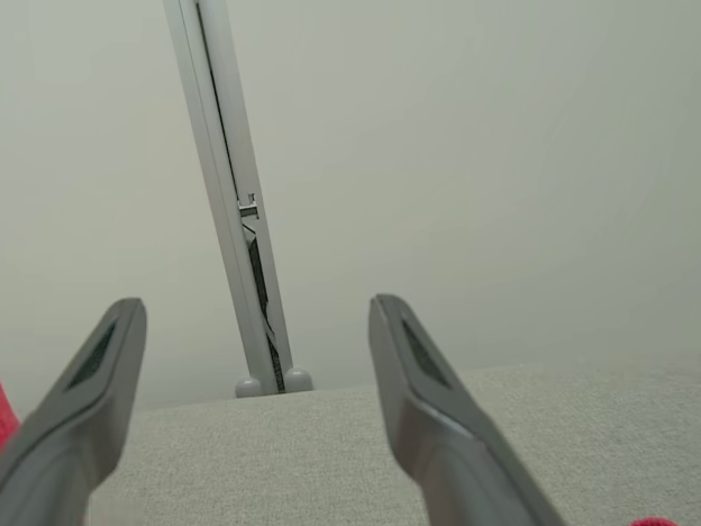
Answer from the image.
- line length point column 175, row 286 to point column 348, row 434 (metres): 0.384
- depth to point column 348, row 434 (metres): 0.421
- depth to point column 154, row 463 (metres): 0.405
- point column 445, row 315 distance from lens (metres): 0.768
